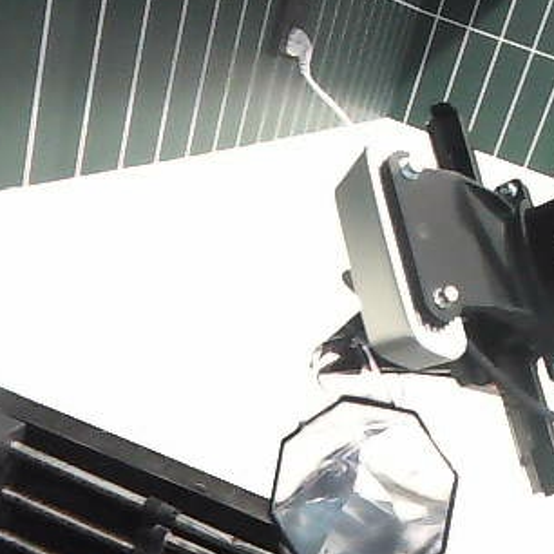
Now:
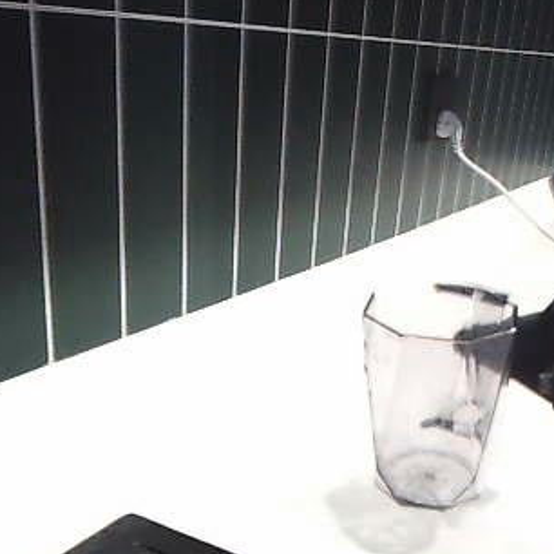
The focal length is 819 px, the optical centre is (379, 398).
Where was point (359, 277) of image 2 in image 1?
[200, 183]
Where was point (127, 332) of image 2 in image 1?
out of view
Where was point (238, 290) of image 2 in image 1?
[82, 171]
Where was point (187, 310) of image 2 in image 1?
[29, 182]
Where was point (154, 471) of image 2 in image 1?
out of view
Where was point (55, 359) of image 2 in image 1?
out of view
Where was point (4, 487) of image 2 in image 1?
out of view
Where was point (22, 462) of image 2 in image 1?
out of view
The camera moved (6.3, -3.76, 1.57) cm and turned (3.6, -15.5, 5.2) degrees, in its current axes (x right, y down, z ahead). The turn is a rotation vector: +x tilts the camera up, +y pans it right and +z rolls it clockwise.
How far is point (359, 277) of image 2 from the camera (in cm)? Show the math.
Same point in image 1: (200, 183)
Lens distortion: small
With the camera's turn undone = (200, 183) rotated by (-3.6, 15.5, -5.2) degrees = (409, 248)
Shift in x = 409 - 359 = 50 px
Pixels from centre = 409 - 379 = 30 px
Depth = (focal length · move right - pixels from centre · move ahead) / shift = (819 · 6.3 - 30 · 1.57) / 50 = (5159.7 - 47.1) / 50 = 5112.6 / 50 = 102.3 cm
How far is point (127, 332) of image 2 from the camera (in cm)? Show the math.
Same point in image 1: out of view, so can't triangulate
Depth ≈ 67.8 cm
